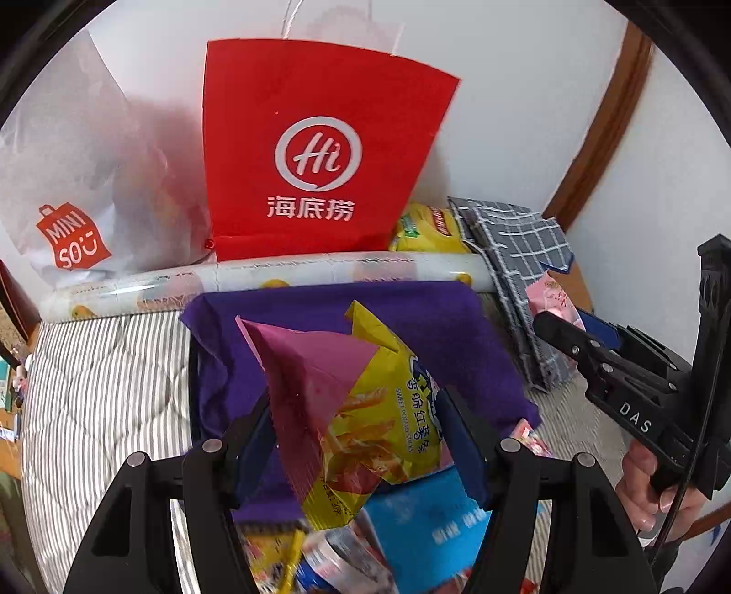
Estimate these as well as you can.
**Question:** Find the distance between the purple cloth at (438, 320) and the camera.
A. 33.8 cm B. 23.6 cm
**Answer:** A

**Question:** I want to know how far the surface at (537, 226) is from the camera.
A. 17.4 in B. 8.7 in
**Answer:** A

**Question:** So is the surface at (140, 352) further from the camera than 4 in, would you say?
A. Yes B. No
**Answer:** A

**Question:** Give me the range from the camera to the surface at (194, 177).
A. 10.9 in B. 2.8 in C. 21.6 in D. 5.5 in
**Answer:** A

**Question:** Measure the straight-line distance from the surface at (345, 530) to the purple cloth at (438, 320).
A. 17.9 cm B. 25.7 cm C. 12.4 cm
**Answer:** B

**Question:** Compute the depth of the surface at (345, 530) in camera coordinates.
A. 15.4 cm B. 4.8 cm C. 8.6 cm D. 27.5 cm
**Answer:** A

